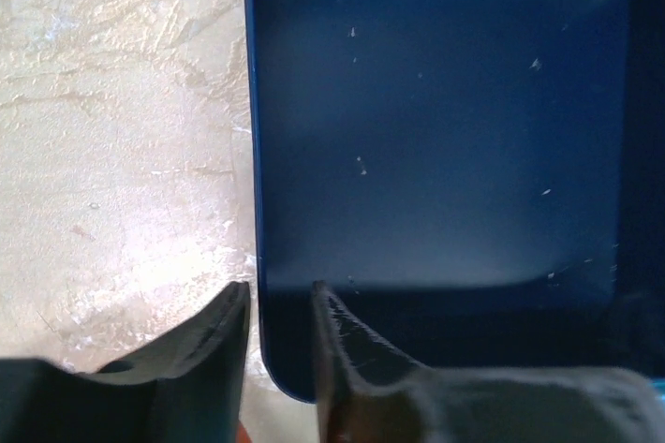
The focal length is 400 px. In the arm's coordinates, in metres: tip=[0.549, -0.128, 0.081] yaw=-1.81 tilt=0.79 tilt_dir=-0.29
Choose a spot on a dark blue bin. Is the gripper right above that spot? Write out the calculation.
Dark blue bin: pixel (441, 163)
Where the gripper would land: (279, 268)
Offset right in the picture: about 0.080 m
Offset up in the picture: about 0.051 m
Picture right, in the arm's axes = (cos(yaw), sin(yaw)) = (cos(-1.81), sin(-1.81)) = (-0.237, -0.972)
Picture up, in the arm's axes = (-sin(yaw), cos(yaw)) = (0.972, -0.237)
Move = offset right * picture right + offset up * picture up = 0.080 * (-0.237, -0.972) + 0.051 * (0.972, -0.237) = (0.031, -0.090) m
Target = tip + move = (0.549, -0.128) + (0.031, -0.090) = (0.580, -0.218) m
Length of the move = sqrt(0.031^2 + (-0.090)^2) = 0.095 m
Lined up (within 0.02 m)? 0.095 >= 0.02, so no
